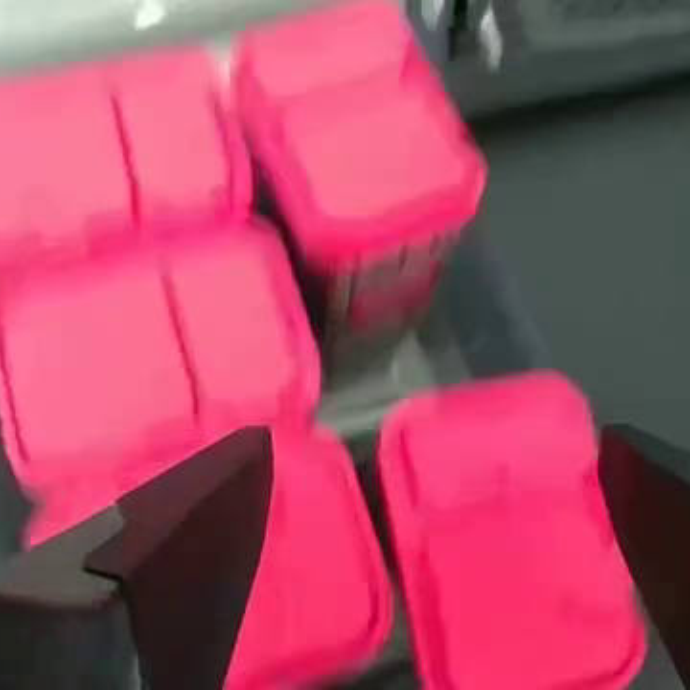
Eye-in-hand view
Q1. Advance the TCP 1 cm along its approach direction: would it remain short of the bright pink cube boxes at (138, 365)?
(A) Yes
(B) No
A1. (A) Yes

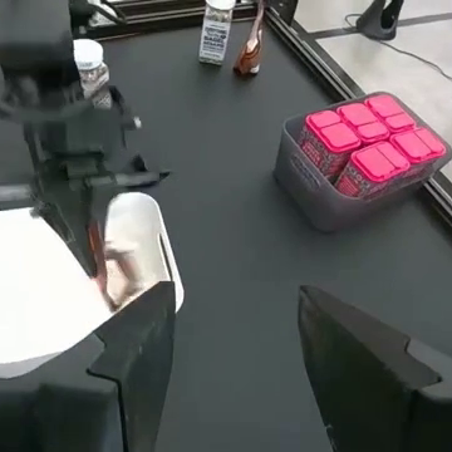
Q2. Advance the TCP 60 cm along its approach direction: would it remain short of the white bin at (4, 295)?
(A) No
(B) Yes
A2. (A) No

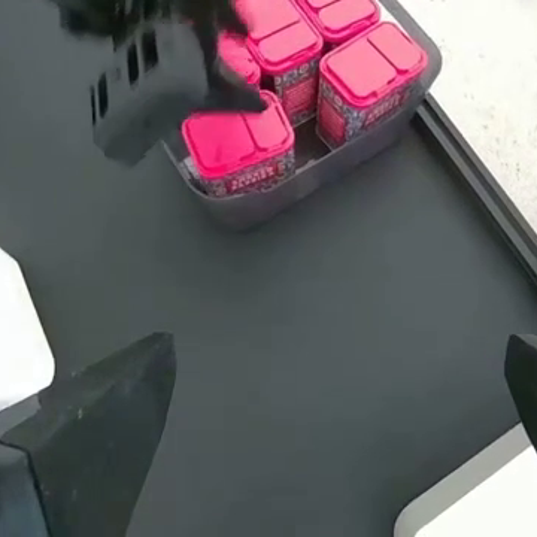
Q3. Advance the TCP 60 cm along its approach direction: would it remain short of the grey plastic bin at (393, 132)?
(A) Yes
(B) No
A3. (B) No

